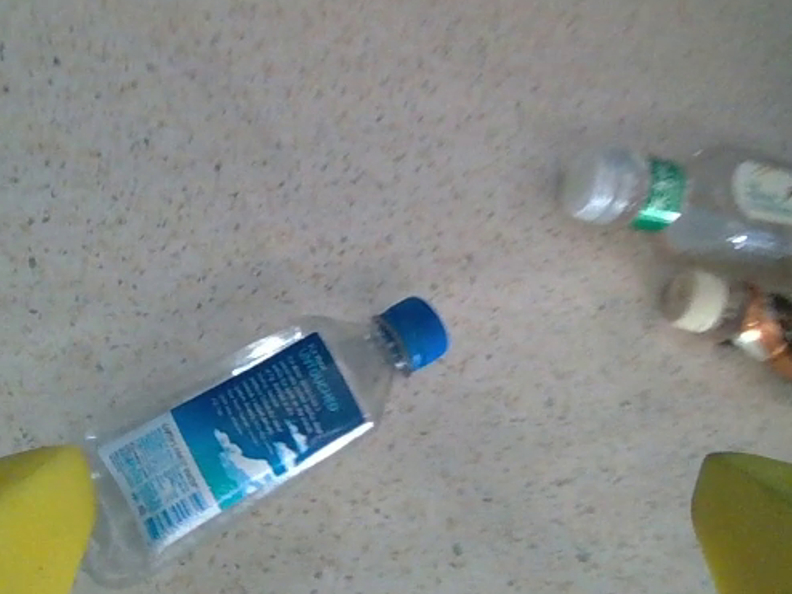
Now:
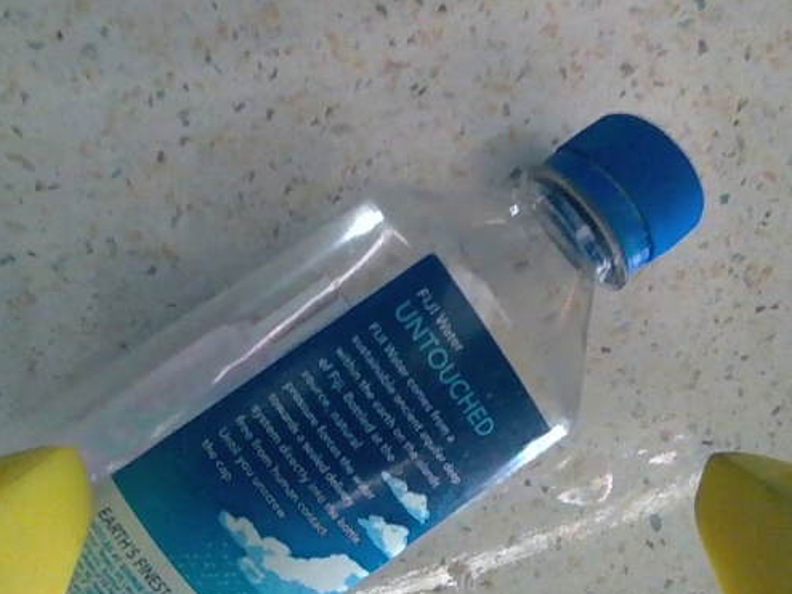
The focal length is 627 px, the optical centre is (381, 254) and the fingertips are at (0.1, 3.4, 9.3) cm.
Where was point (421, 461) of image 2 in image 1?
[304, 418]
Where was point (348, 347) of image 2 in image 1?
[278, 365]
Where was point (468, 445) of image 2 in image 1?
[326, 414]
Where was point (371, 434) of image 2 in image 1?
[283, 401]
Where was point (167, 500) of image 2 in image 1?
[192, 421]
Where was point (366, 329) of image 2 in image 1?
[286, 359]
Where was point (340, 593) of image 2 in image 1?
[261, 484]
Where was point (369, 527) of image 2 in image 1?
[278, 448]
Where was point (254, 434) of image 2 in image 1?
[234, 396]
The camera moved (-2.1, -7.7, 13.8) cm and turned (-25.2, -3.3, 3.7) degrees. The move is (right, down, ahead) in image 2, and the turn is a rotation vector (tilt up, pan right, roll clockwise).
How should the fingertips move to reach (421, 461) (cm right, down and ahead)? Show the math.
Match in image 1: (304, 418)
Lens distortion: small
Without the rotation = (304, 418) rotated by (25.2, 3.3, -3.7) degrees = (344, 141)
Parallax in y = 141 − 461 = -320 px
Pixels from centre = 141 − 254 = -113 px
Depth = (focal length × move down − pixels from centre × move ahead) / parallax = (627 × (-7.7) − (-113) × 13.8) / (-320) = (-4827.9 − (-1559.4)) / (-320) = -3268.5 / (-320) = 10.2 cm
Right of the camera = (x − centre x) × depth / focal length = (421 − 381) × 10.2 / 627 = 0.7 cm
Down from the camera = (y − centre y) × depth / focal length = (461 − 254) × 10.2 / 627 = 3.4 cm
From the fingertips = (right, down, depth) − fingertips = (0.7, 3.4, 10.2) − (0.1, 3.4, 9.3) = (0.6, 0.0, 0.9) cm
Between the fingers? maybe
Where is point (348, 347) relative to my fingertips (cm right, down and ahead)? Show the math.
Match in image 1: (278, 365)
Lens distortion: small
Without the rotation = (278, 365) rotated by (25.2, 3.3, -3.7) degrees = (312, 90)
Parallax in y = 90 − 347 = -257 px
Pixels from centre = 90 − 254 = -164 px
Depth = (focal length × move down − pixels from centre × move ahead) / parallax = (627 × (-7.7) − (-164) × 13.8) / (-257) = (-4827.9 − (-2263.2)) / (-257) = -2564.7 / (-257) = 10.0 cm
Right of the camera = (x − centre x) × depth / focal length = (348 − 381) × 10.0 / 627 = -0.5 cm
Down from the camera = (y − centre y) × depth / focal length = (347 − 254) × 10.0 / 627 = 1.5 cm
From the fingertips = (right, down, depth) − fingertips = (-0.5, 1.5, 10.0) − (0.1, 3.4, 9.3) = (-0.6, -1.9, 0.7) cm
Between the fingers? maybe
